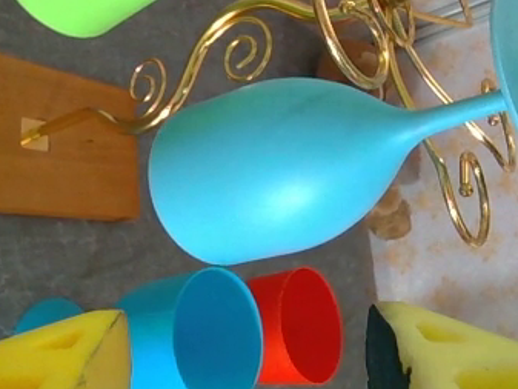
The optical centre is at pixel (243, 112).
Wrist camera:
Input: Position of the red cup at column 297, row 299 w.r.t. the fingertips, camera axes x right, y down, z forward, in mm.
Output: (41, 110, 375)
